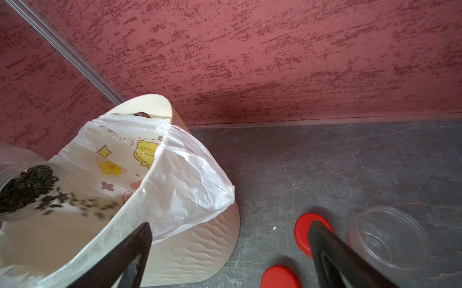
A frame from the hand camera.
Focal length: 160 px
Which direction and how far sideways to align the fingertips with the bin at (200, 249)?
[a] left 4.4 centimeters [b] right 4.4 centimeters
[a] left 4.4 centimeters
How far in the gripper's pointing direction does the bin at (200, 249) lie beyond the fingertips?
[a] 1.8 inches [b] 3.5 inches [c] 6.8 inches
[b] 3.5 inches
